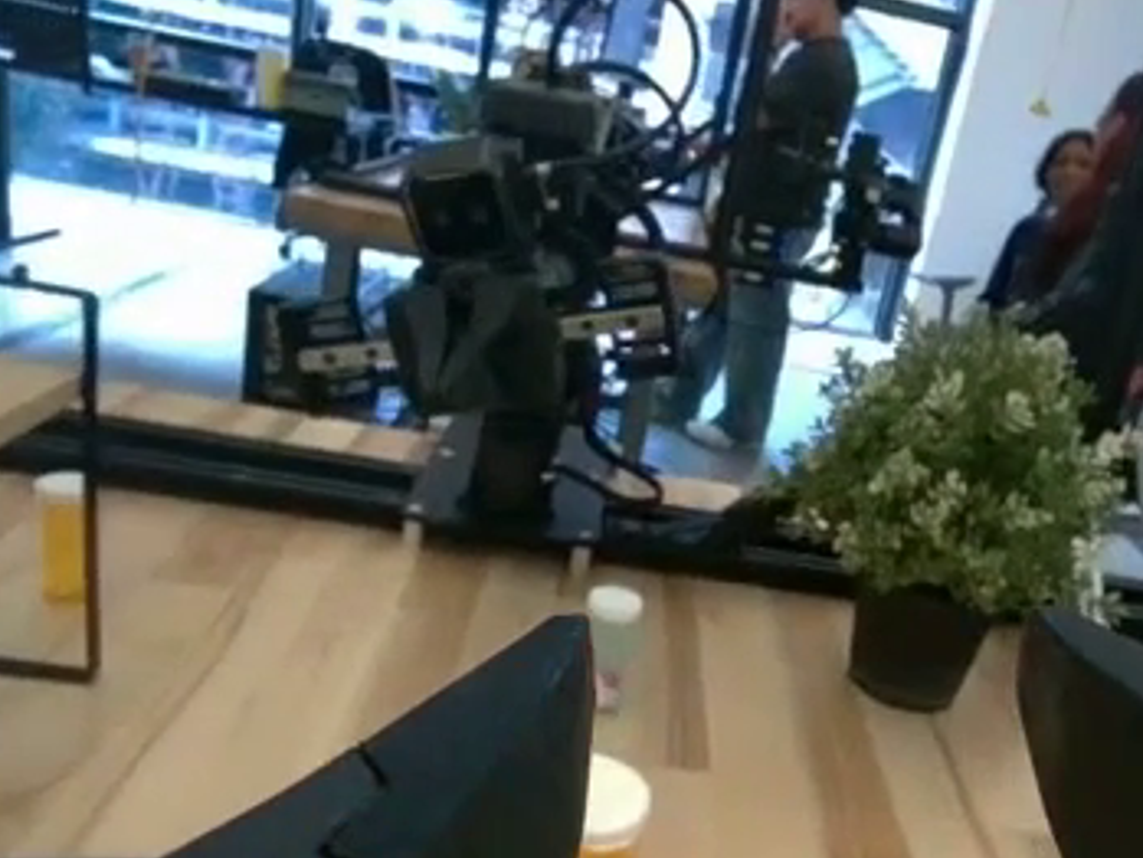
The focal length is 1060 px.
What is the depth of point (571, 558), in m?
0.686
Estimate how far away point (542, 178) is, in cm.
52.2
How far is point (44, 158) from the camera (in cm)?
374.5
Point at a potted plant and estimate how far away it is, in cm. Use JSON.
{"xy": [948, 483], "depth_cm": 50.6}
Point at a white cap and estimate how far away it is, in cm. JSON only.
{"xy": [620, 797], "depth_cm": 37.5}
